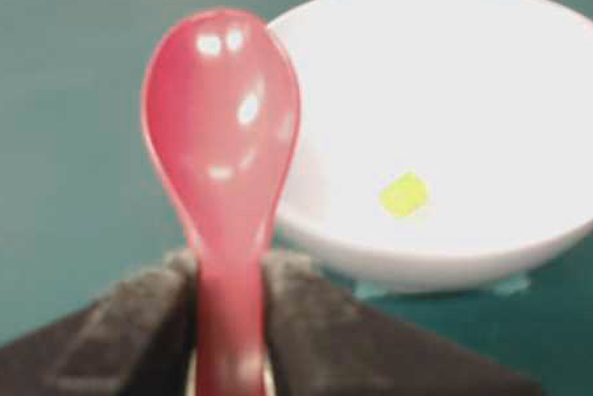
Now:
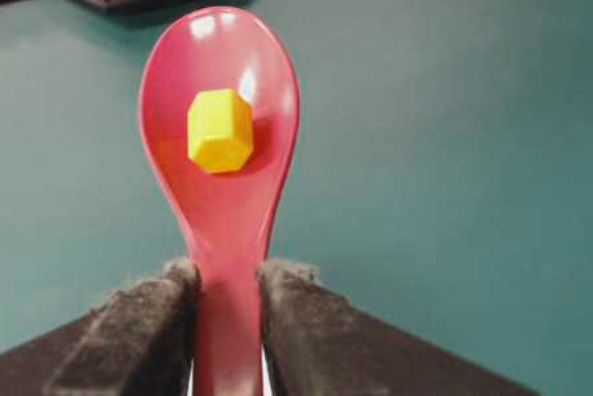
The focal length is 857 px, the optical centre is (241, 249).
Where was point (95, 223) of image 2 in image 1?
[235, 5]
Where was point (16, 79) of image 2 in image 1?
out of view
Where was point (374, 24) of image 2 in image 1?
out of view
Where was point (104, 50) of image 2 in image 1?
out of view
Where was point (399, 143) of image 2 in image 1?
out of view
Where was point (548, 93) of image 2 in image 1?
out of view
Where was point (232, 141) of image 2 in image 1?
moved
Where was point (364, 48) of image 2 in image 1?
out of view
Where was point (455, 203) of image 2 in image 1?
out of view
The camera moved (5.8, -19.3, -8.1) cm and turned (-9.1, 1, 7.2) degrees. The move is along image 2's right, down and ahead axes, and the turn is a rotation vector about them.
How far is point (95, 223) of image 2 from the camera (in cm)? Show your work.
Same point in image 1: (235, 5)
Lens distortion: small
Corrected for the turn = (235, 5) rotated by (9.1, -1, -7.2) degrees = (178, -146)
Shift in y = -146 - 223 = -369 px
Pixels from centre = -146 - 249 = -395 px
Depth = (focal length * move down - pixels from centre * move ahead) / shift = (857 * (-19.3) - (-395) * (-8.1)) / (-369) = (-16540.1 - 3199.5) / (-369) = -19739.6 / (-369) = 53.5 cm
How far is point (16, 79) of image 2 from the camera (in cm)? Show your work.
Same point in image 1: out of view, so can't triangulate
Depth ~ 61.8 cm
